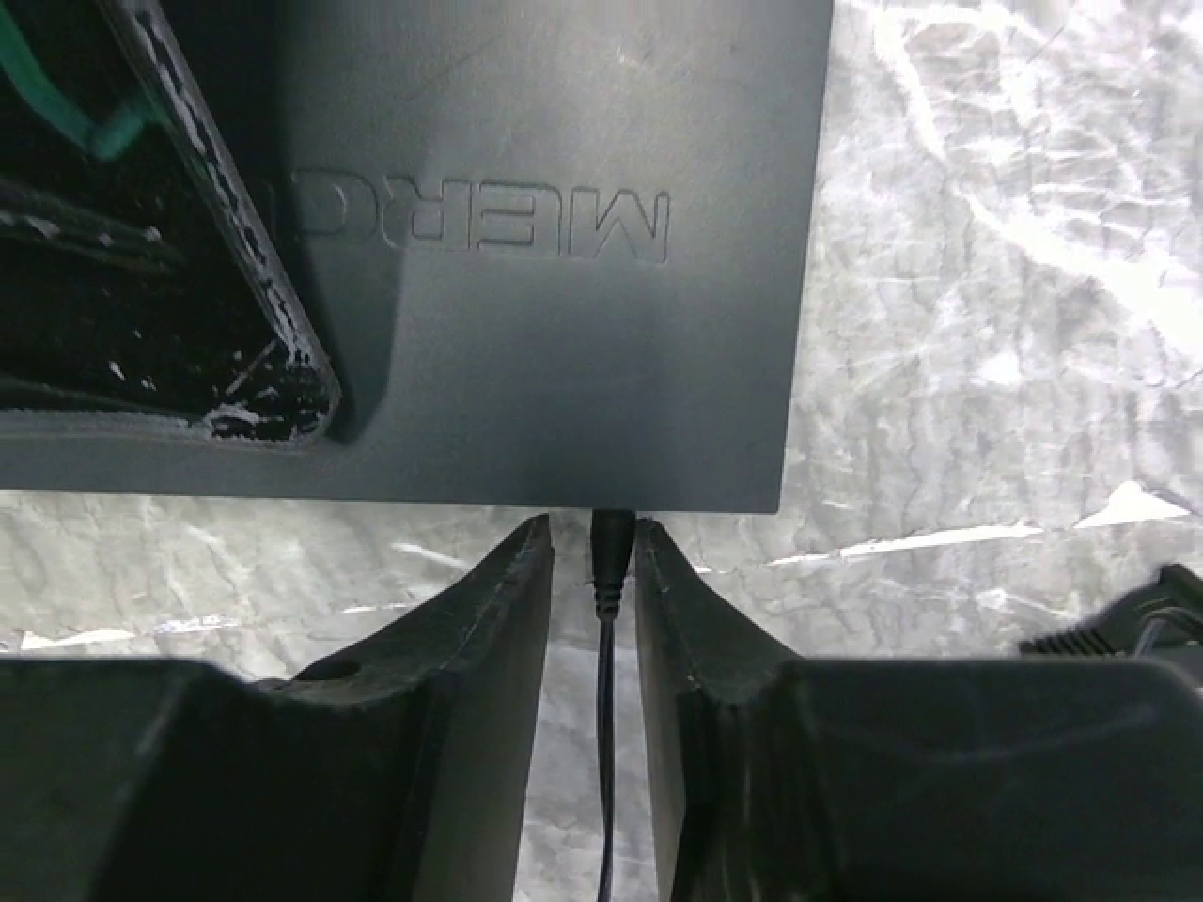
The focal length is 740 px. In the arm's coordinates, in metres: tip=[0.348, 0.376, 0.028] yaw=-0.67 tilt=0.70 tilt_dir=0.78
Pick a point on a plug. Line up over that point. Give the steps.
Plug: at (611, 545)
Going straight down, the gripper lands at: (589, 537)
Gap right in the picture ≈ 0.004 m
Gap up in the picture ≈ 0.000 m
Picture right, in the arm's axes = (cos(yaw), sin(yaw)) = (cos(-0.67), sin(-0.67)) = (0.784, -0.621)
Picture up, in the arm's axes = (-sin(yaw), cos(yaw)) = (0.621, 0.784)
Move = gap right × picture right + gap up × picture up = 0.004 × (0.784, -0.621) + 0.000 × (0.621, 0.784) = (0.003, -0.002) m
New position = tip + move = (0.348, 0.376) + (0.003, -0.002) = (0.351, 0.374) m
Distance to move = √(0.003² + (-0.002)²) = 0.004 m
Already lined up (within 0.02 m)? 0.004 < 0.02, so yes
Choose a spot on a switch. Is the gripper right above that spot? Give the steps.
Switch: at (564, 378)
Going straight down, the gripper lands at: (589, 537)
Gap right in the picture ≈ -0.005 m
Gap up in the picture ≈ 0.033 m
Picture right, in the arm's axes = (cos(yaw), sin(yaw)) = (cos(-0.67), sin(-0.67)) = (0.784, -0.621)
Picture up, in the arm's axes = (-sin(yaw), cos(yaw)) = (0.621, 0.784)
Move = gap right × picture right + gap up × picture up = -0.005 × (0.784, -0.621) + 0.033 × (0.621, 0.784) = (0.017, 0.029) m
New position = tip + move = (0.348, 0.376) + (0.017, 0.029) = (0.365, 0.405) m
Distance to move = √(0.017² + 0.029²) = 0.034 m
Lined up (within 0.02 m)? 0.034 ≥ 0.02, so no
